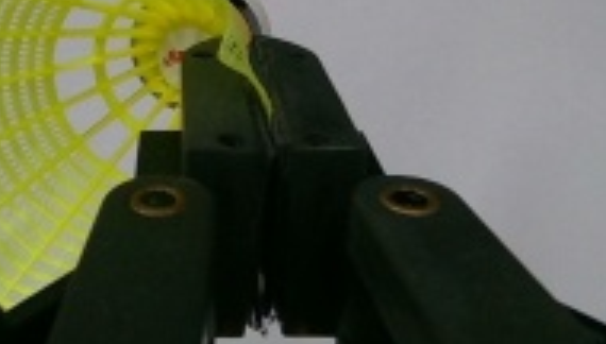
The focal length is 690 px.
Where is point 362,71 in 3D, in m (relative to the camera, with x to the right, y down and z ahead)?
(0.024, -0.043, 0.300)

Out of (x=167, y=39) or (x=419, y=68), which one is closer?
(x=167, y=39)

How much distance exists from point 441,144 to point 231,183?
0.20 metres

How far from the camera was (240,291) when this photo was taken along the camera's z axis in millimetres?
89

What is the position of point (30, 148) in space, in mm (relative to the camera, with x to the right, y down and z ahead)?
(-65, -5, 158)

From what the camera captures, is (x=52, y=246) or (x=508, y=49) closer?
(x=52, y=246)

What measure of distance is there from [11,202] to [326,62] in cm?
17.7

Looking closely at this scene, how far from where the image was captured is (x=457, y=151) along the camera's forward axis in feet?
0.89

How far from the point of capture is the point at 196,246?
6.9 centimetres

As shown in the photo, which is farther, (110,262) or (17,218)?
(17,218)

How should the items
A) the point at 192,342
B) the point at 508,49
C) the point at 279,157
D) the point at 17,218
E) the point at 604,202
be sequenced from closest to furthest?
the point at 192,342
the point at 279,157
the point at 17,218
the point at 604,202
the point at 508,49

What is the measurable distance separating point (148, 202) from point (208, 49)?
0.06 m

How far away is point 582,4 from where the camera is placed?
300mm

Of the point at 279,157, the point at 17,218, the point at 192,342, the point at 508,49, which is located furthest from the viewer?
the point at 508,49

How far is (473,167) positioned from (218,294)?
7.59 inches

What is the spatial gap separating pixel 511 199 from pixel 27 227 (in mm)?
169

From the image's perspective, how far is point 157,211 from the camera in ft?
0.24

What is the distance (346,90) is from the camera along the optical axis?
29.5cm

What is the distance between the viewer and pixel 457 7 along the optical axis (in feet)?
1.02

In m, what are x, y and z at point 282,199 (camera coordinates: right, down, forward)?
(-0.003, 0.003, 0.087)

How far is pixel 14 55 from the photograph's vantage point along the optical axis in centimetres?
15.3

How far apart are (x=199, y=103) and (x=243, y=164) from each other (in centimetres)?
1.7

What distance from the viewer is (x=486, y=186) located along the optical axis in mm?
261
